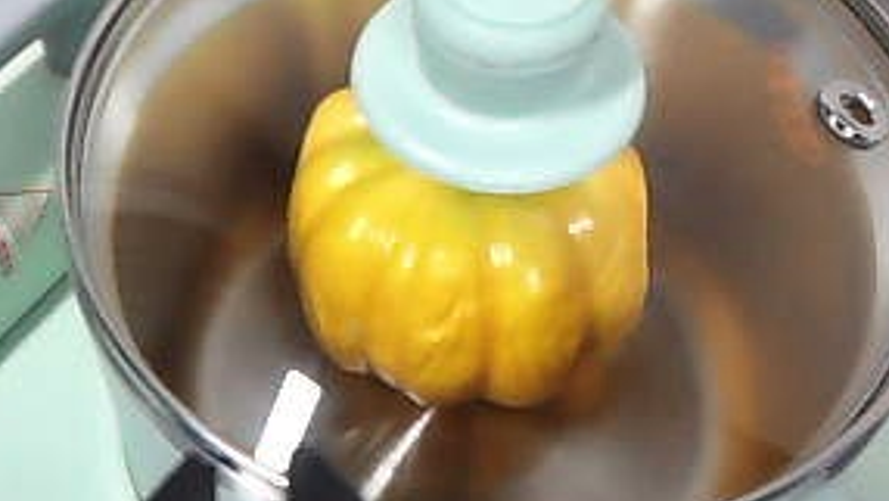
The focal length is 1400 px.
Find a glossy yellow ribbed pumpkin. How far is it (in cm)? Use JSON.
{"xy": [464, 294], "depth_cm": 28.9}
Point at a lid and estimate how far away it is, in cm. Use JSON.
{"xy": [797, 150], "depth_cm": 27.0}
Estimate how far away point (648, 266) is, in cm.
31.0
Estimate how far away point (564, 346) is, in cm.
29.8
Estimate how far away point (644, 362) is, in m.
0.315
